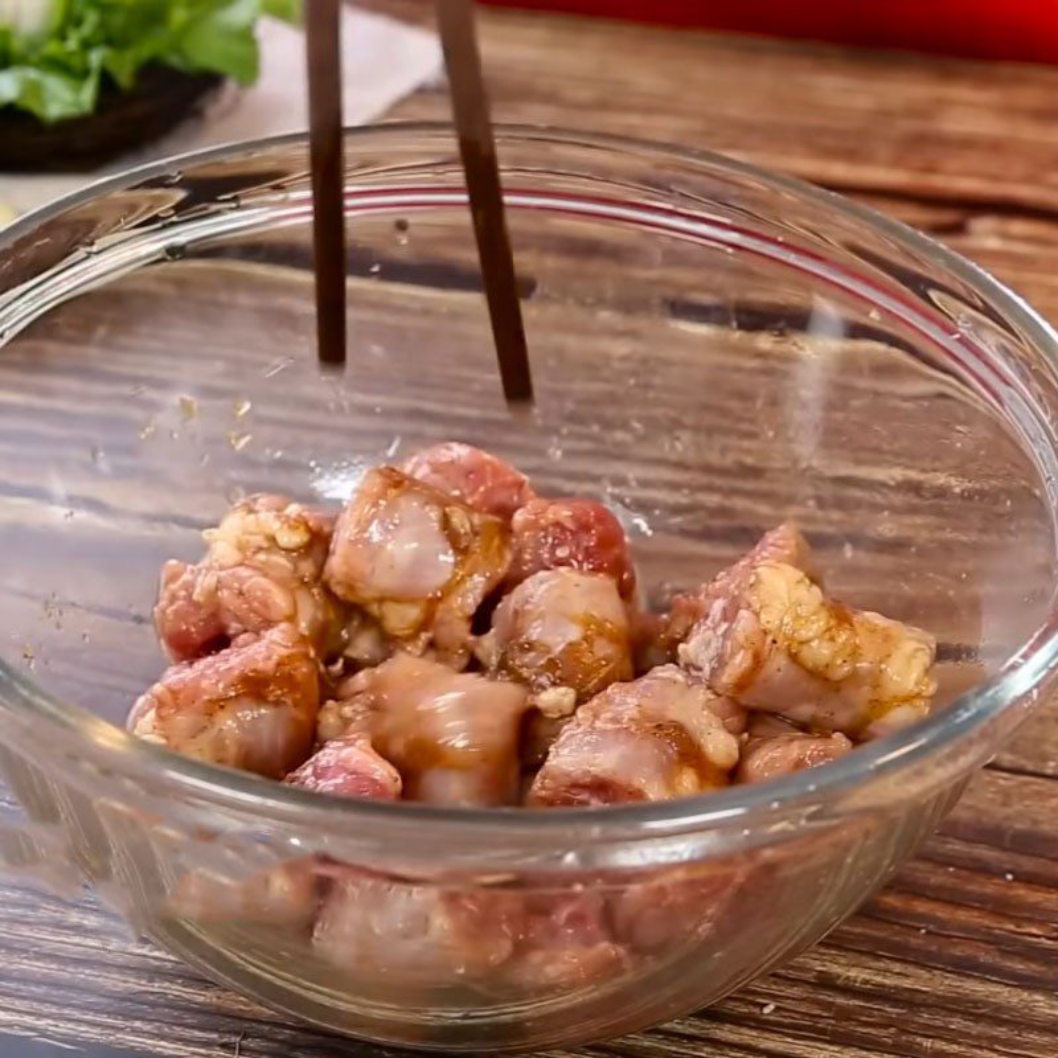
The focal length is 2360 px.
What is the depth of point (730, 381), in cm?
55.7
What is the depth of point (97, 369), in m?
0.543
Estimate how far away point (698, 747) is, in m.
0.435
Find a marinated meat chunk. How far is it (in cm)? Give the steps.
Location: (811, 656)
Endpoints: (700, 619), (933, 693)
Size in pixels = sqrt((933 - 700)^2 + (693 - 619)^2) = 244 px
Real size ≈ 4.7 cm
Depth = focal length * real size / size in pixels = 2360 * 4.7 / 244 = 45.5 cm
